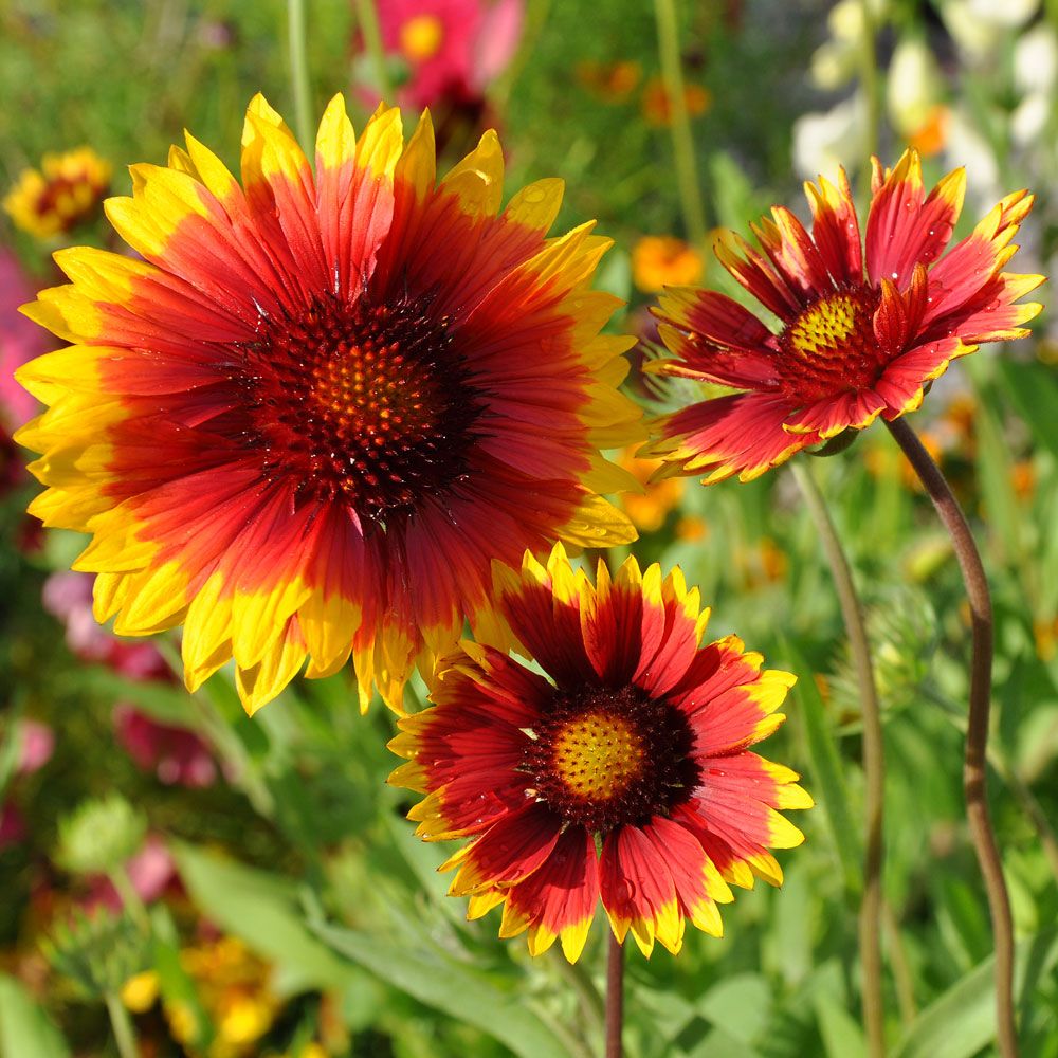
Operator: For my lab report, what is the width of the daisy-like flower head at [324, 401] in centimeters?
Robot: 8.2 centimetres
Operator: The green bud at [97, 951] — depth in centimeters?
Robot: 31.7 centimetres
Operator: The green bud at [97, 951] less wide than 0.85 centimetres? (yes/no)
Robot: No
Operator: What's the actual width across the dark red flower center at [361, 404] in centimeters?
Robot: 3.0 centimetres
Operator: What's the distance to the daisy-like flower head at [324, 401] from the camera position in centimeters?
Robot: 24.3 centimetres
